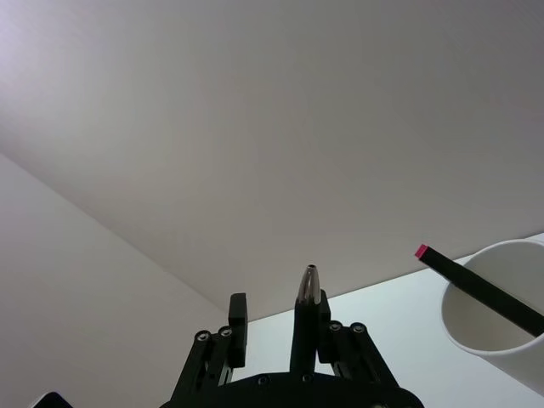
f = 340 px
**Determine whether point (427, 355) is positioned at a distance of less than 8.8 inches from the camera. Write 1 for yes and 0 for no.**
0

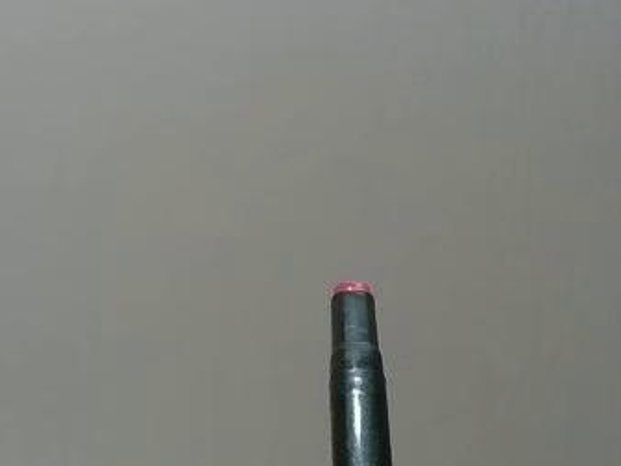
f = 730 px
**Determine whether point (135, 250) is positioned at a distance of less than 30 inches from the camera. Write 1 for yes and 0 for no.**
1

